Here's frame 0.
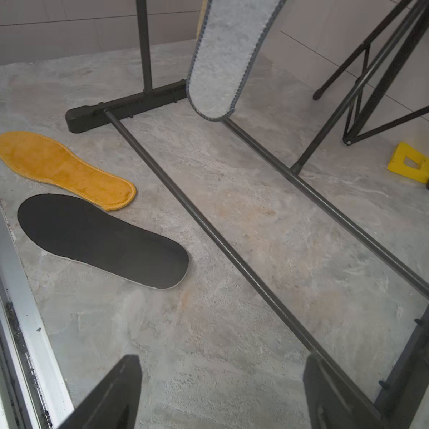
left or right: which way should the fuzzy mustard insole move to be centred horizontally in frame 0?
Right.
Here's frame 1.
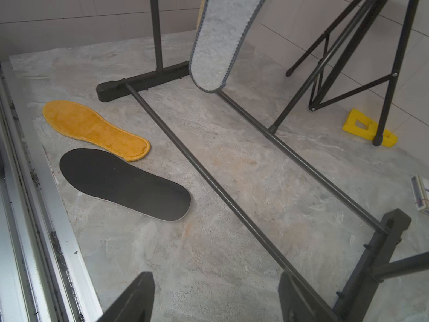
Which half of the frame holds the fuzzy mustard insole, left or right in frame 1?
Left.
